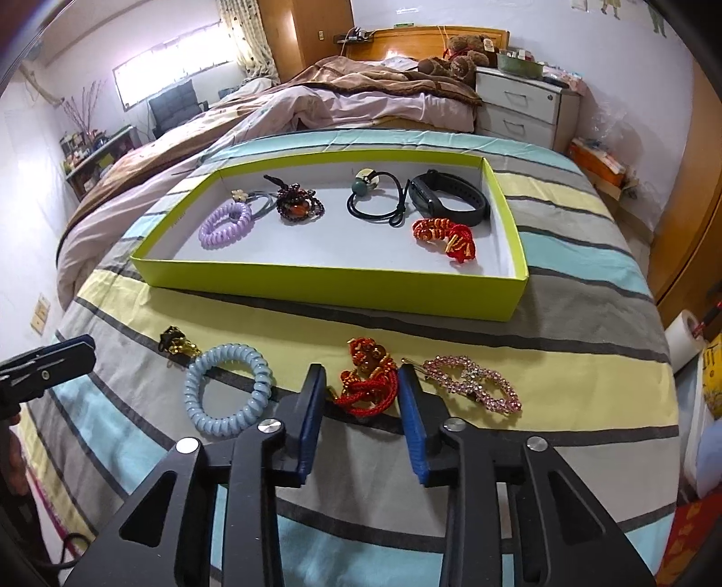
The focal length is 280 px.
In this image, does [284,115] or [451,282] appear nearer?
[451,282]

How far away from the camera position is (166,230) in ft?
0.689

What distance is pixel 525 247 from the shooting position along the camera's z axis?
17.0 cm

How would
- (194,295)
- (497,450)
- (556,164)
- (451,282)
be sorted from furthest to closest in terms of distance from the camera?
(556,164)
(194,295)
(451,282)
(497,450)

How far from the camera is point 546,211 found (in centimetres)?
19.5

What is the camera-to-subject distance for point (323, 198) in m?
0.231

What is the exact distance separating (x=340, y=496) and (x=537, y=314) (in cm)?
14.0

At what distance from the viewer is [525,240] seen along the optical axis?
175 mm

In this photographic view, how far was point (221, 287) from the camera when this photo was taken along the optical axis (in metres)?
0.167

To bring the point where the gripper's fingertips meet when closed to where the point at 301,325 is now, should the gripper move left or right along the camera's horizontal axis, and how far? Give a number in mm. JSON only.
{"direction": "left", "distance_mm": 34}

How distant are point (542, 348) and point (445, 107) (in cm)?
113.3

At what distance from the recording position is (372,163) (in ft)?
0.755

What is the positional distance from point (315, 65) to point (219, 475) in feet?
8.002

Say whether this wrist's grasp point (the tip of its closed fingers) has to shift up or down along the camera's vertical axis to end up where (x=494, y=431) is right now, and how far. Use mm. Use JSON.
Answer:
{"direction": "down", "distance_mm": 22}

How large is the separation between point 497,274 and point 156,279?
0.252 m

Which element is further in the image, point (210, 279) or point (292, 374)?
point (210, 279)

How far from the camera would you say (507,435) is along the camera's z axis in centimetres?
10.3

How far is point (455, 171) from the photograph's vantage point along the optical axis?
0.699 feet

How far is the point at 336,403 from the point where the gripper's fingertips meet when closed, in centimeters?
1.7

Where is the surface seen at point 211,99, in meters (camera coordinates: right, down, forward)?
(-1.460, -2.016, 1.903)

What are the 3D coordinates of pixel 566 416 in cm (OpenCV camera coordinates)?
(10.2, 5.6, 10.0)

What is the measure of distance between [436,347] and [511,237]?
76 millimetres

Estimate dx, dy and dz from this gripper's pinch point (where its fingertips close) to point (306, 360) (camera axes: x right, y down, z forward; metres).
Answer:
(-0.028, -0.007, 0.011)

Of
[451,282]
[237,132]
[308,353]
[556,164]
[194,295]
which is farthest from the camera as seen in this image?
[237,132]

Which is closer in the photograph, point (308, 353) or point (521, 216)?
point (308, 353)

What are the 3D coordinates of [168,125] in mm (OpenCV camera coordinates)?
(-1728, -1607, 1676)
